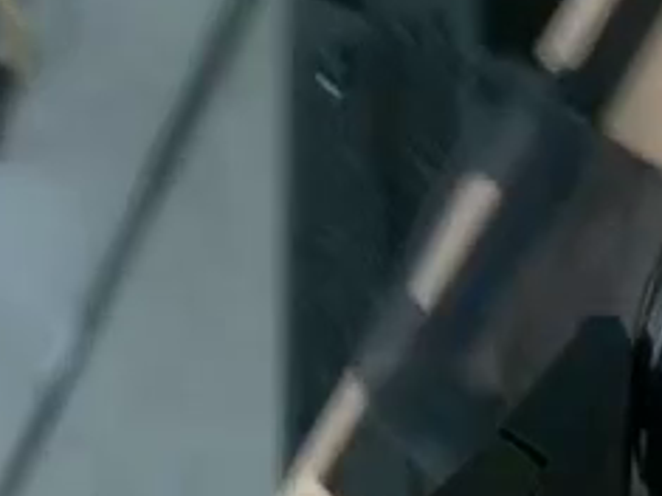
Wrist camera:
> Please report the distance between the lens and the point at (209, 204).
6.2 feet.
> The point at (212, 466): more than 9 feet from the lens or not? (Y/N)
N.
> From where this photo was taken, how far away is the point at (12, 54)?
8.0 feet.
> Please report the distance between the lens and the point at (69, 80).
7.4 feet.
